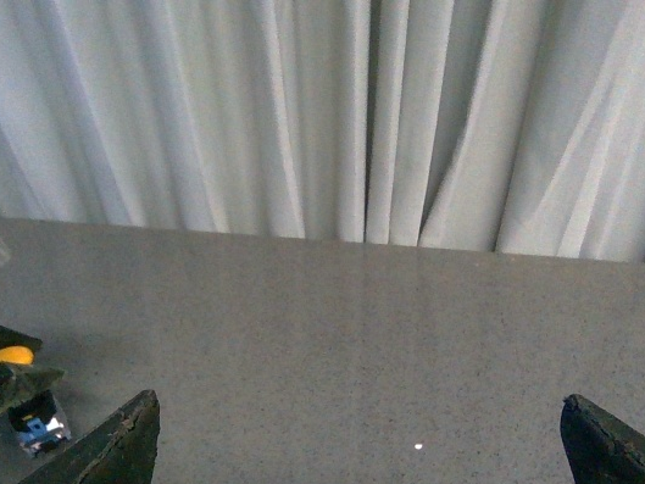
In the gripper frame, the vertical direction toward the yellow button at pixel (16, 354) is down.
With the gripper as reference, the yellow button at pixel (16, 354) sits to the left.
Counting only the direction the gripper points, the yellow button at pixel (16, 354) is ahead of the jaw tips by 19.9 cm.
